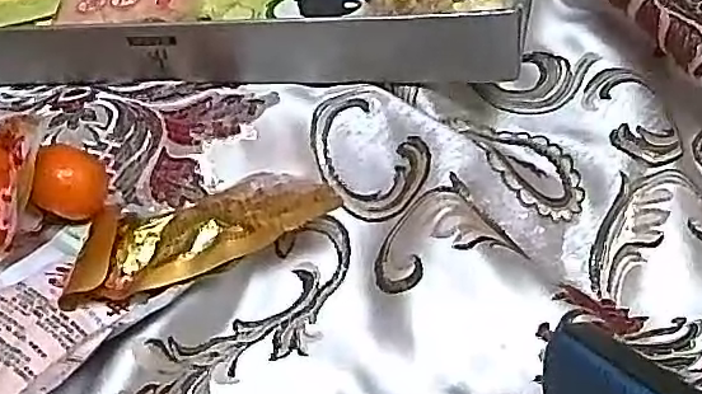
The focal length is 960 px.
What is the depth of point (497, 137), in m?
0.428
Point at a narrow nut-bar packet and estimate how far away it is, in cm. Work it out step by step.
Location: (130, 256)
Edges: (75, 263), (338, 202)
Apparent span = sqrt((338 - 75)^2 + (263 - 202)^2) = 270 px
Real span: about 10.0 cm
Distance from the camera = focal length * real span / apparent span = 960 * 10.0 / 270 = 35.6 cm
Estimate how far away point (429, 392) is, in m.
0.290
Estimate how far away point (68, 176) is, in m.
0.374
